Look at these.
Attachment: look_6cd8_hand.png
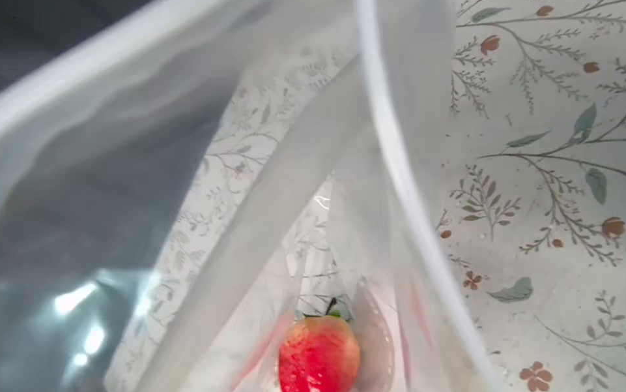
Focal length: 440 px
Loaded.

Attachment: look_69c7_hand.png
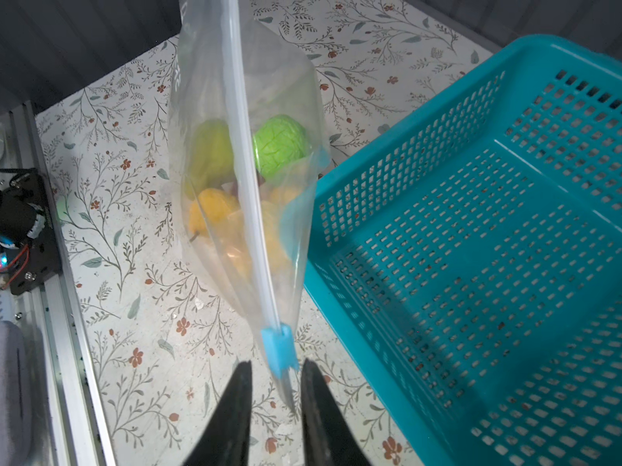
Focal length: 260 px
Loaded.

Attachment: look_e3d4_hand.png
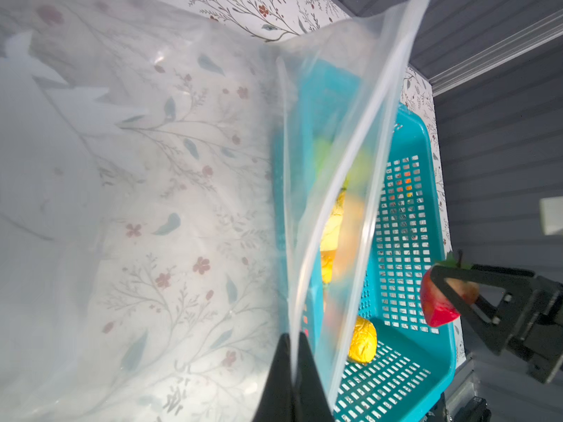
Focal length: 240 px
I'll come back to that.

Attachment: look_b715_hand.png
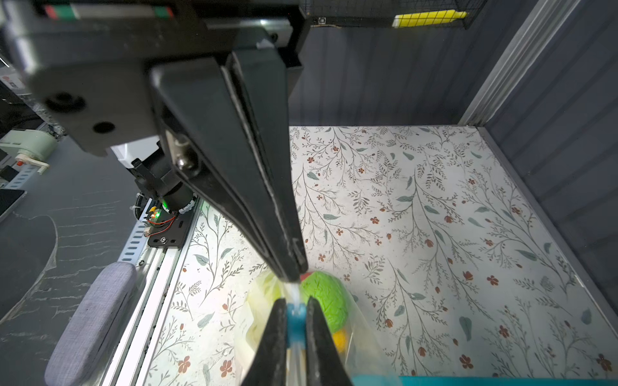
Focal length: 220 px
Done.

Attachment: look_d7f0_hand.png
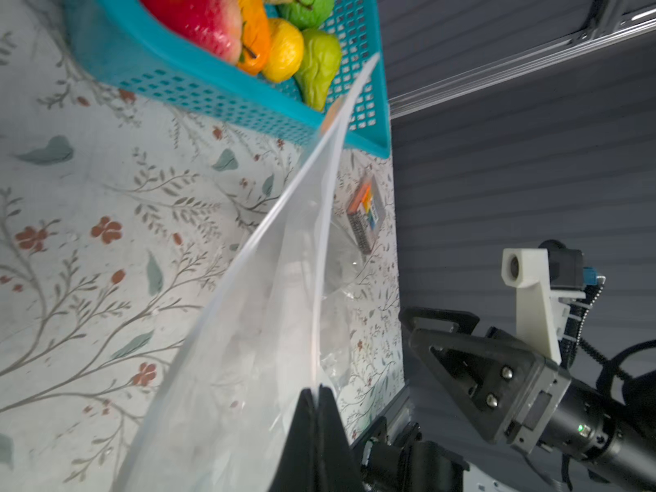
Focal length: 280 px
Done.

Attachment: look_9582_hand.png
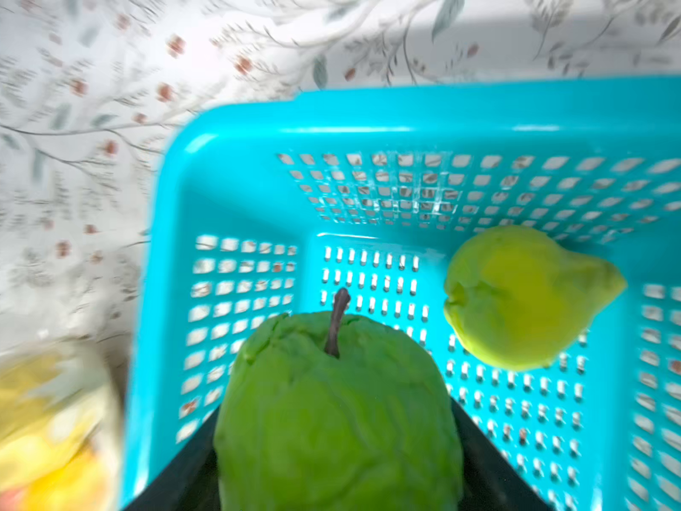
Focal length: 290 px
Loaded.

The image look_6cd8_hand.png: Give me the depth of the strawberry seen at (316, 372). 279 mm
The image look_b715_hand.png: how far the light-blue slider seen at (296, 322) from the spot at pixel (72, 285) 521 mm
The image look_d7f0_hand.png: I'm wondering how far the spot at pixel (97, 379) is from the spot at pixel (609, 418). 357 mm
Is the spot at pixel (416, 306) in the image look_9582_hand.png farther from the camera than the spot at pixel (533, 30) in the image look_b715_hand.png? nope
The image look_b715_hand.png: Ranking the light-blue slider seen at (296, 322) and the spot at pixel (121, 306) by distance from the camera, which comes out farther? the spot at pixel (121, 306)
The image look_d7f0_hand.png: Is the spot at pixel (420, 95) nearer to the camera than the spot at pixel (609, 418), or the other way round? the spot at pixel (609, 418)
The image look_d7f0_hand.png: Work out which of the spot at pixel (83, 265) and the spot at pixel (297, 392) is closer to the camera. the spot at pixel (297, 392)
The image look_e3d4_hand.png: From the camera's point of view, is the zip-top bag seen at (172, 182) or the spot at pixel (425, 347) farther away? the spot at pixel (425, 347)
